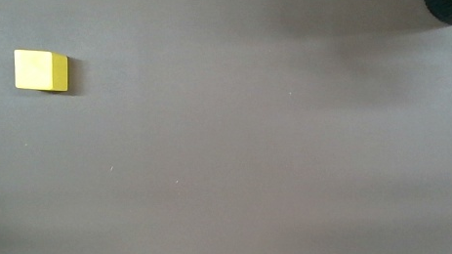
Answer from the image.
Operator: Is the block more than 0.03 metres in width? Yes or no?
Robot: yes
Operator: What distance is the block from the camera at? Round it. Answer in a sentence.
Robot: From the viewpoint of this photo, the block is 0.49 metres away.
